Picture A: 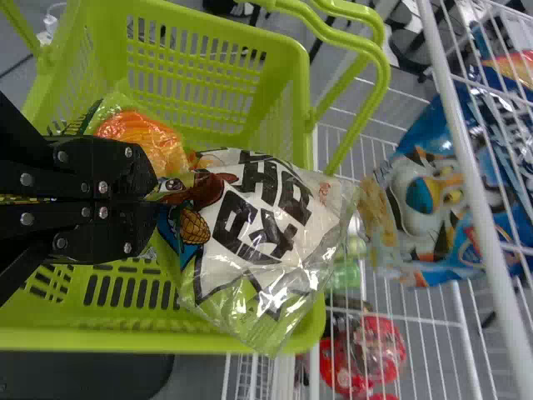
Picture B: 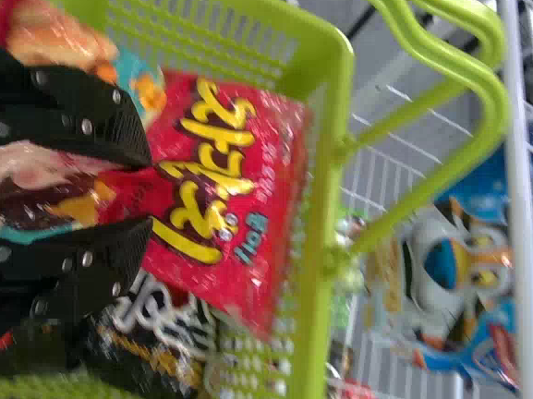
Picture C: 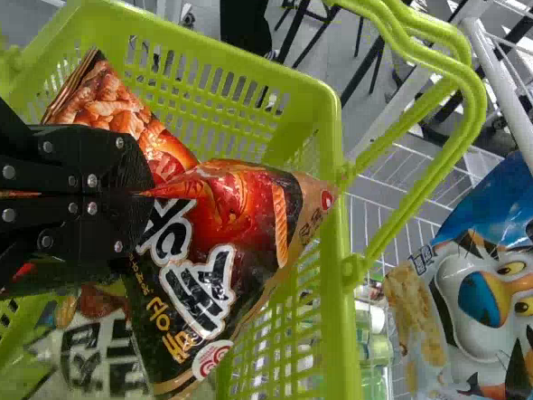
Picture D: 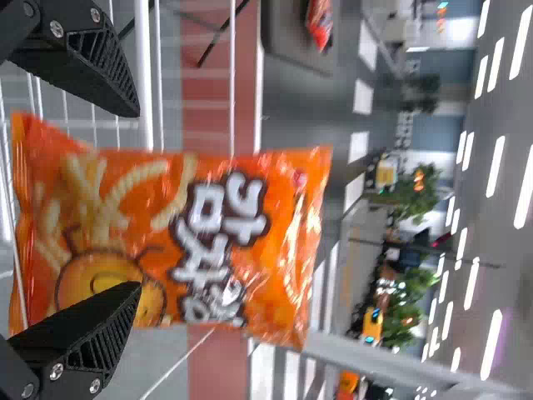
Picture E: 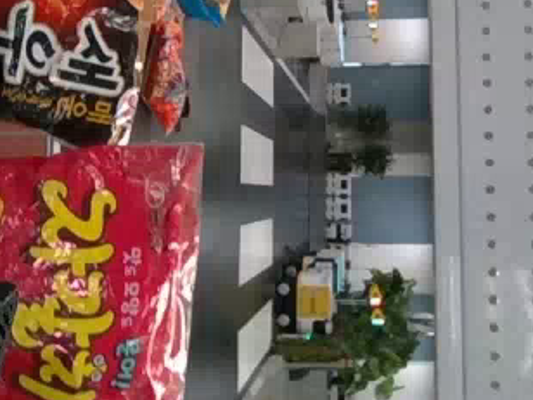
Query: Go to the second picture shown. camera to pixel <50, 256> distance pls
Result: 120 mm
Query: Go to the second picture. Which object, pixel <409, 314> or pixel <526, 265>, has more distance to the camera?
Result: pixel <409, 314>
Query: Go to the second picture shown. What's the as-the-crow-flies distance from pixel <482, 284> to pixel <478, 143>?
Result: 268 mm
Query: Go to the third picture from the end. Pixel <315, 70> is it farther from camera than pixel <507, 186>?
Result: yep
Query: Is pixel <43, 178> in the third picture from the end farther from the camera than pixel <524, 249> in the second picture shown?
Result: nope
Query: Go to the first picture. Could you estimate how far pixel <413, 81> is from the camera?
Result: 2034 mm
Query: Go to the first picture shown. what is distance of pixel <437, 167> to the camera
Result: 433 mm
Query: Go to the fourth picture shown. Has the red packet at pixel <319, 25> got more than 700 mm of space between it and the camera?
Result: yep
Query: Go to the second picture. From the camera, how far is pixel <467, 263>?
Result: 365 mm
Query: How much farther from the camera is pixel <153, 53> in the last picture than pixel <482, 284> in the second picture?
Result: 1019 mm
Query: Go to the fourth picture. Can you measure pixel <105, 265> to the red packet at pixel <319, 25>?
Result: 1141 mm
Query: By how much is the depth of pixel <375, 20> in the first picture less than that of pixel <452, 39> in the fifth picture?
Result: 166 mm
